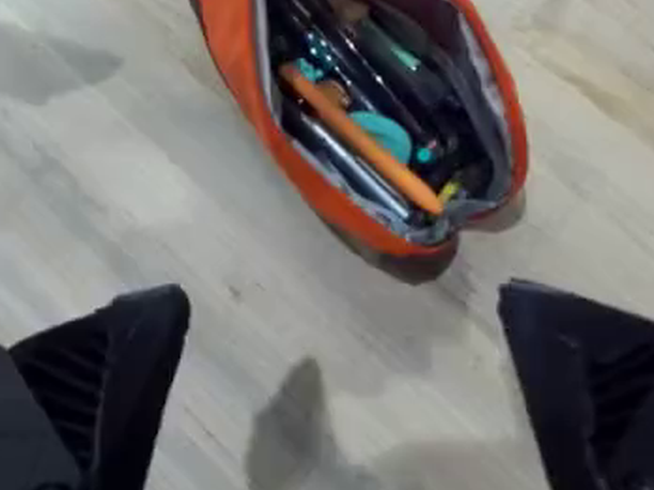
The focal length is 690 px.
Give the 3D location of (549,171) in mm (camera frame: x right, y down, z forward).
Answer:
(121, -40, 372)

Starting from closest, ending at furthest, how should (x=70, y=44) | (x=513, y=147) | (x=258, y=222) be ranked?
1. (x=513, y=147)
2. (x=258, y=222)
3. (x=70, y=44)

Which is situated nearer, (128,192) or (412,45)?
(412,45)

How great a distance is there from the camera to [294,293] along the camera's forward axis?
0.37 m

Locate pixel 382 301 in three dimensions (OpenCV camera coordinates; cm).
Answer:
(3.0, 3.0, 36.8)

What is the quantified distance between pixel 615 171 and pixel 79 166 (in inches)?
11.87

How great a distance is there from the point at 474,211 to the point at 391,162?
0.05 meters

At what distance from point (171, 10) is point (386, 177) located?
0.18 metres

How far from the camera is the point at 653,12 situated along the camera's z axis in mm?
386

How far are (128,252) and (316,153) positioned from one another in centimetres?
12.3

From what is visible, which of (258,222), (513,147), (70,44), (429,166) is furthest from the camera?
(70,44)

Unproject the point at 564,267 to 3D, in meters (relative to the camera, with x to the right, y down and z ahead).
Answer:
(0.125, 0.012, 0.361)

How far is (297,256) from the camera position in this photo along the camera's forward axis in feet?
1.24

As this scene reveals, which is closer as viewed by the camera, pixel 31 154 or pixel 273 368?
pixel 273 368

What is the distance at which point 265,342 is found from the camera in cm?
37.0

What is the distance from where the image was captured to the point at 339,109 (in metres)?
0.34

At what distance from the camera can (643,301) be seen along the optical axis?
1.156ft

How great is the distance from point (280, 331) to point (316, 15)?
0.17 meters

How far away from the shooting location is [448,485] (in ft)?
1.13

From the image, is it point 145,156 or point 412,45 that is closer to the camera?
point 412,45

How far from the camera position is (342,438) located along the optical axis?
0.35 m

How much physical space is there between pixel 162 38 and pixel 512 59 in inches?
8.11

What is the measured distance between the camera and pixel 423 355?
35.9 cm
